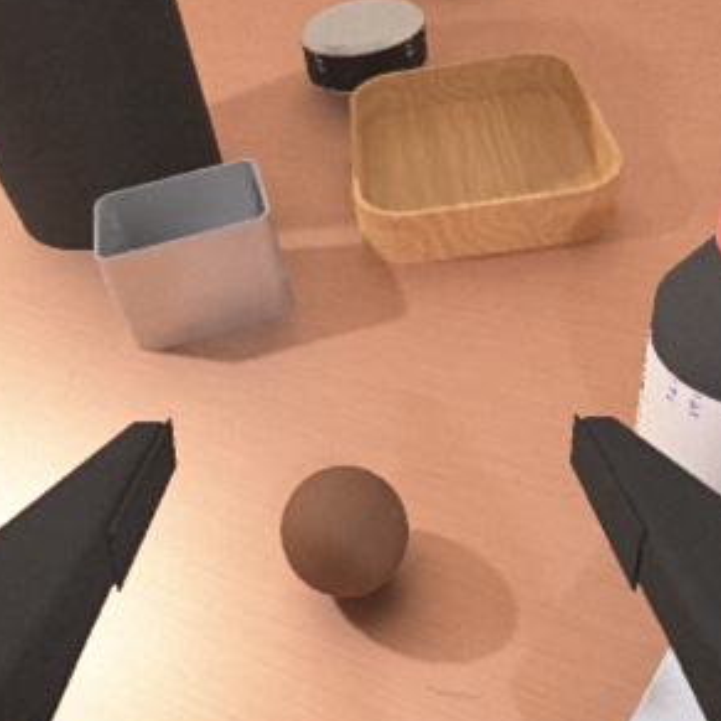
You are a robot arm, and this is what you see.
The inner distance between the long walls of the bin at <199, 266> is 52 mm.
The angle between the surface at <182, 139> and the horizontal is 89°.
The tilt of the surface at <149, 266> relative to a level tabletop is 90°.
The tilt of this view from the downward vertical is 46°.
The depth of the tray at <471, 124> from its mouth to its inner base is 25 mm.
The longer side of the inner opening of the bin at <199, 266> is 76 mm.
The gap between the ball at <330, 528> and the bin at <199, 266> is 120 mm.
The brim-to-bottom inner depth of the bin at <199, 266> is 54 mm.
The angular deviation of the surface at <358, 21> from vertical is 90°.
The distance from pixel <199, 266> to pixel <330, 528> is 155 mm.
